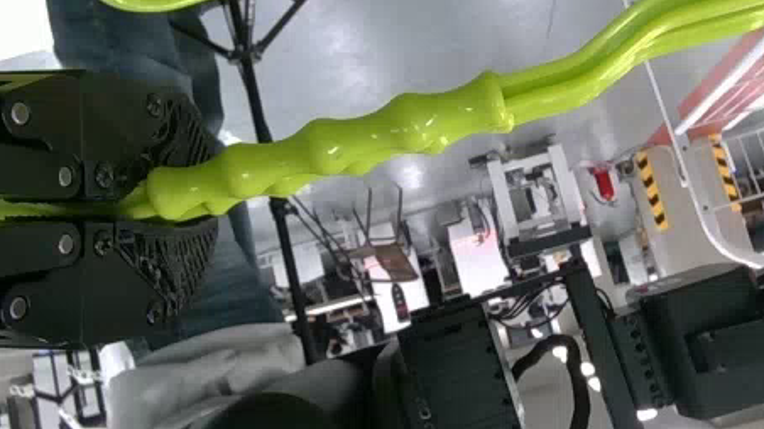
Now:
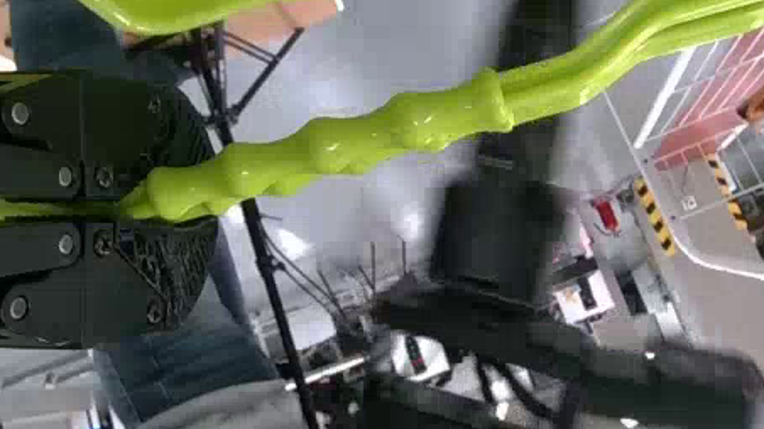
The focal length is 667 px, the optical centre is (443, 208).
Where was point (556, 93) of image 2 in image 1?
moved
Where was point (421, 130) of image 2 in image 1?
moved
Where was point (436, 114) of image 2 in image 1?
moved
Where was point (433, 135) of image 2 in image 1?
moved
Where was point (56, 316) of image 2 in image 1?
on the gripper
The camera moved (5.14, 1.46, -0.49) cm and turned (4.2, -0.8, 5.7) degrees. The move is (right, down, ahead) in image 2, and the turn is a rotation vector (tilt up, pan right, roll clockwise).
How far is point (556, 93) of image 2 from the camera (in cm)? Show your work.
Match in image 1: it moved, so can't triangulate
Depth ≈ 15.0 cm
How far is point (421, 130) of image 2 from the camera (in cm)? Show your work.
Match in image 1: it moved, so can't triangulate
Depth ≈ 14.8 cm
